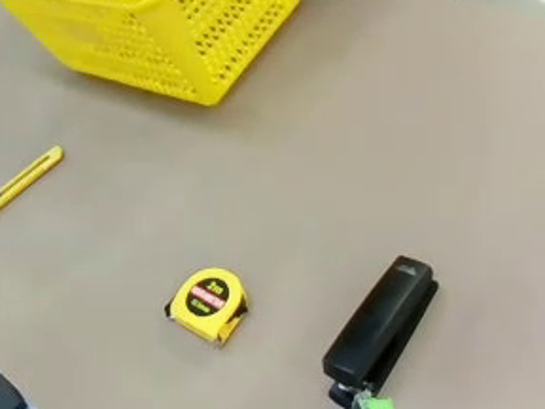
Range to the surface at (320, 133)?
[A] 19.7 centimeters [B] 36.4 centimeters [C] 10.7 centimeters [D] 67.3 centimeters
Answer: D
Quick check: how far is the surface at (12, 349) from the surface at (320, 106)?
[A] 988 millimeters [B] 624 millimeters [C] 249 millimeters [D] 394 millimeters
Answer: D
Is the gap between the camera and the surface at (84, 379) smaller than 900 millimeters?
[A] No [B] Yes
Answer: B
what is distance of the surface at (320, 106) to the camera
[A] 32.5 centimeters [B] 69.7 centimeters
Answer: B
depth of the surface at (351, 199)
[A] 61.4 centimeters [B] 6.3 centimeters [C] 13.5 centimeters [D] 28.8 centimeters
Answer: A
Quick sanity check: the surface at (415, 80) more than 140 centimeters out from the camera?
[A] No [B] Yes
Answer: A
